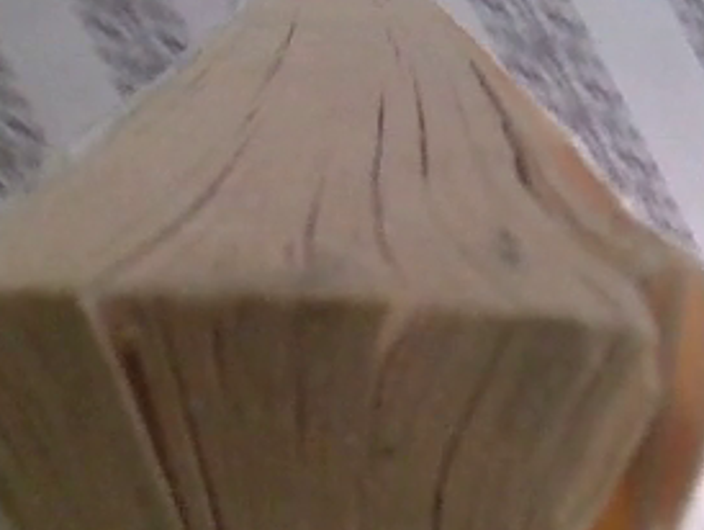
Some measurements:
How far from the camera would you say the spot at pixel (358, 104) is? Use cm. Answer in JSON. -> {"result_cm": 7.2}
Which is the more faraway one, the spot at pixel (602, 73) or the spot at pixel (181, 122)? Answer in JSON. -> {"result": "spot at pixel (602, 73)"}
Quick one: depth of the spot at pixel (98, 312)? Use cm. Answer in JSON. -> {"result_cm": 4.7}
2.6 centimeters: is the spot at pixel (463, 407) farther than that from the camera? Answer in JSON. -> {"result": true}
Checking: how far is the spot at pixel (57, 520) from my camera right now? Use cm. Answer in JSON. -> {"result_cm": 5.0}
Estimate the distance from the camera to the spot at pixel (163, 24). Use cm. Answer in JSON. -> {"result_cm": 77.2}
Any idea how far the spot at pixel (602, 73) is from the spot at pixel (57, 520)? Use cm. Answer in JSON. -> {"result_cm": 77.8}
